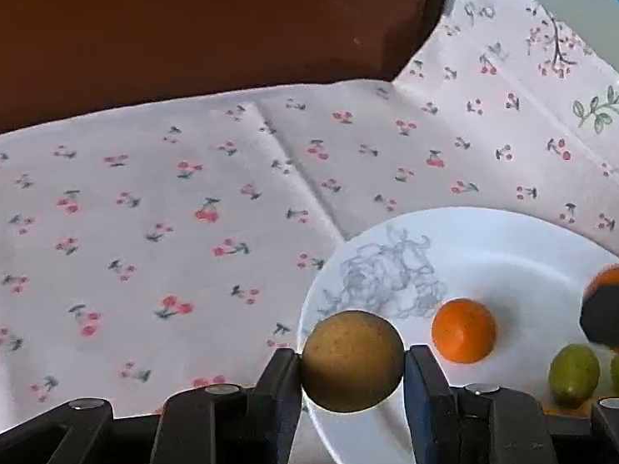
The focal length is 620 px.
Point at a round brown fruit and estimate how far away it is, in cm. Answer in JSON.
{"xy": [351, 360], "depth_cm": 14.6}
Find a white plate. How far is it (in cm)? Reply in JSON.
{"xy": [523, 244], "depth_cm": 34.5}
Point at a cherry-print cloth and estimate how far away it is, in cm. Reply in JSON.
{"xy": [25, 237], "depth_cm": 29.2}
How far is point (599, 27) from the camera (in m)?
0.34
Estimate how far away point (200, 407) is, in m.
0.10
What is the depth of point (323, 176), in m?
0.37
